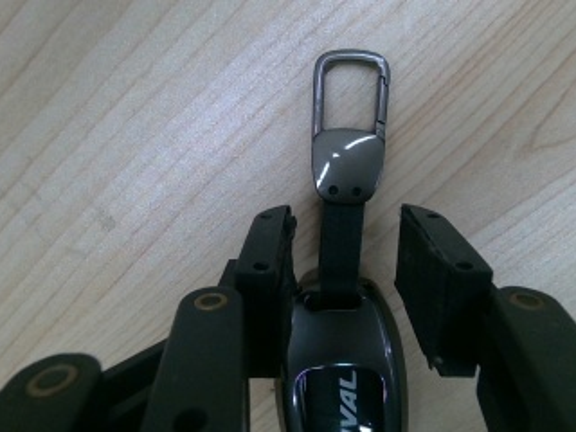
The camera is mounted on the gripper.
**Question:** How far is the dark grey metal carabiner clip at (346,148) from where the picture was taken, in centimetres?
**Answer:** Approximately 11.1 centimetres.

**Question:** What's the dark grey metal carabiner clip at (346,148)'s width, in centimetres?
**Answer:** Approximately 2.1 centimetres.

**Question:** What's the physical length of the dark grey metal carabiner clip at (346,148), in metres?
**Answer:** Approximately 0.043 metres.

